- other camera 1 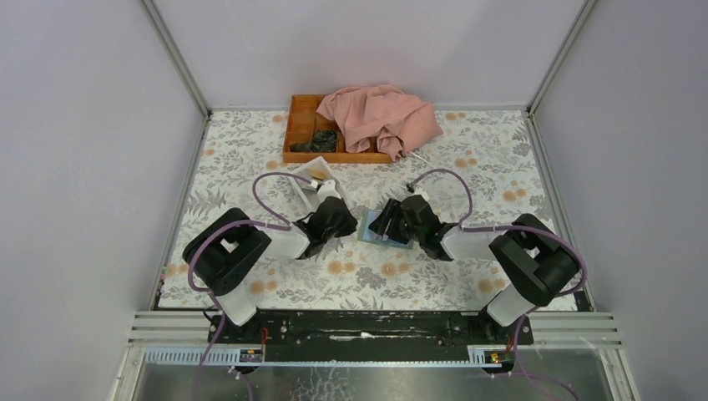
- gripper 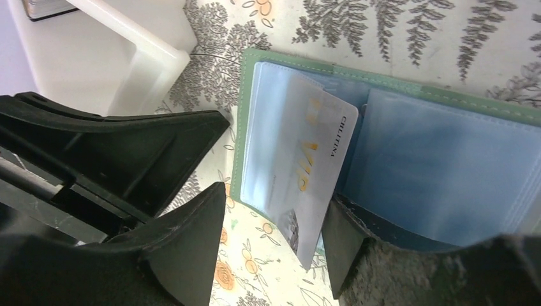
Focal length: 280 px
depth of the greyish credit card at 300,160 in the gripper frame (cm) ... 14
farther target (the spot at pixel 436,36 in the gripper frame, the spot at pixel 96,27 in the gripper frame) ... spot at pixel 96,27 in the gripper frame
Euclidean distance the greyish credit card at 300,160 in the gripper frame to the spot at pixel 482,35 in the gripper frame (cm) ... 9
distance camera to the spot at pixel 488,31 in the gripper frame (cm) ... 10
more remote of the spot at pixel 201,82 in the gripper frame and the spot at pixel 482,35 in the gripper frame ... spot at pixel 201,82 in the gripper frame
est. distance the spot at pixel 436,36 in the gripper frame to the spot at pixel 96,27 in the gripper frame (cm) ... 27
